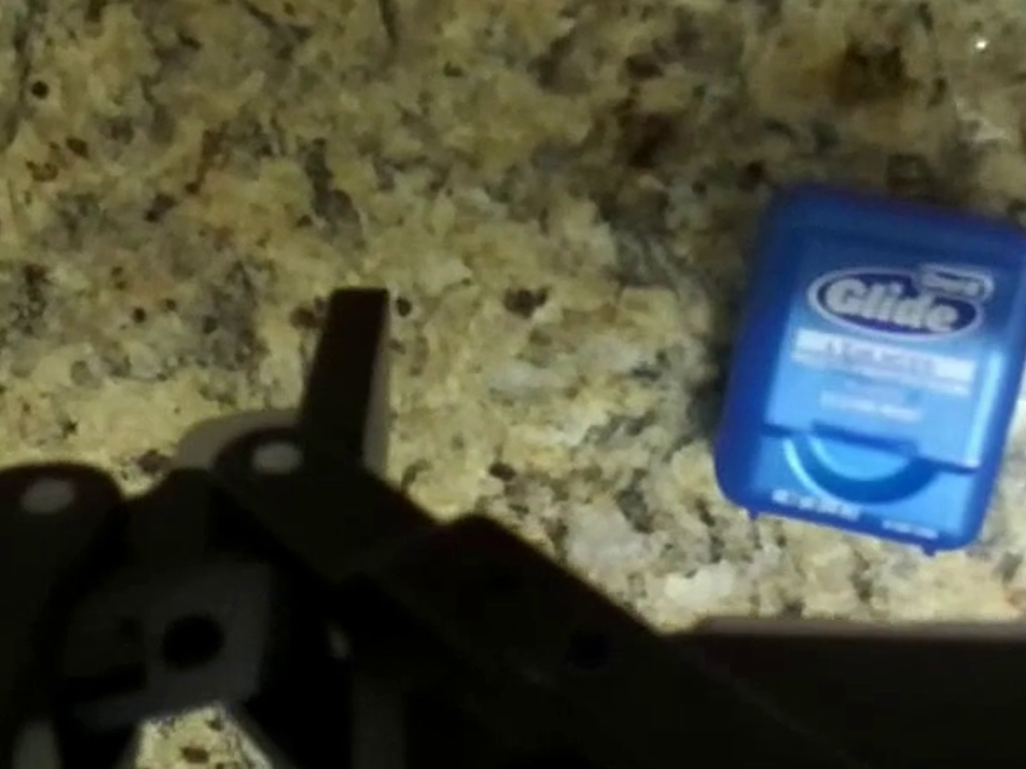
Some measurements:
Along the camera's viewing axis, the dental floss is 7.2 inches out.
From the image, the width of the dental floss is estimated at 1.6 inches.
